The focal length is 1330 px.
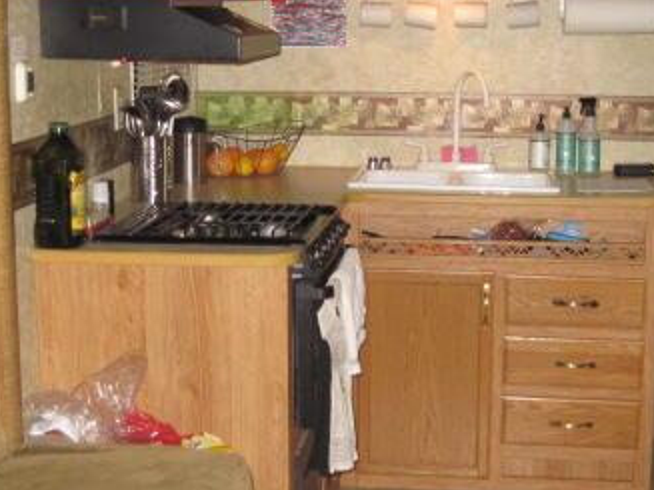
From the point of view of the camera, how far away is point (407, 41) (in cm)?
472

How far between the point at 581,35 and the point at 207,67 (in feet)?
4.33

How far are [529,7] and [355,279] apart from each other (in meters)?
1.43

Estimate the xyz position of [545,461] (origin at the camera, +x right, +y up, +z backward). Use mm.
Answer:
(678, -672, -4165)

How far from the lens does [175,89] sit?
4105mm

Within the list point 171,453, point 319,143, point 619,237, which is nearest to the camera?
point 171,453

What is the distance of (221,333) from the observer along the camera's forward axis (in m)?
3.18

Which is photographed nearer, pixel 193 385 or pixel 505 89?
pixel 193 385

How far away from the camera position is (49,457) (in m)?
2.84

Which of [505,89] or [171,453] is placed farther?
[505,89]

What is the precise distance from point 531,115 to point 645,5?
544 mm

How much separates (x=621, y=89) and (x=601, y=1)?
1.17 feet

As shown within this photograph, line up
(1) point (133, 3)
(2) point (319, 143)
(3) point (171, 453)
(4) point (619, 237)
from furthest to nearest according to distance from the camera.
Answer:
(2) point (319, 143)
(4) point (619, 237)
(1) point (133, 3)
(3) point (171, 453)

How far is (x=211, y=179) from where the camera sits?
447 centimetres

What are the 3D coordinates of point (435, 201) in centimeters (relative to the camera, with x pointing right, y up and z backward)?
(33, 13, -406)

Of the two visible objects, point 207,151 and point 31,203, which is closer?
point 31,203

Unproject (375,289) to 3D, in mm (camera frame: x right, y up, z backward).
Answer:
(147, -135, -4101)

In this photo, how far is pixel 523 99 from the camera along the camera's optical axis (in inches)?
185

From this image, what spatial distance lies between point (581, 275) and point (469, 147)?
850 millimetres

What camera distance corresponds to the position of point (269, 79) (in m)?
4.78

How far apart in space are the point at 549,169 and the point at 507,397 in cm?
91

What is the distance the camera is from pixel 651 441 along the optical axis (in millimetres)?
4103

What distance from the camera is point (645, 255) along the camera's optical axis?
4034 millimetres
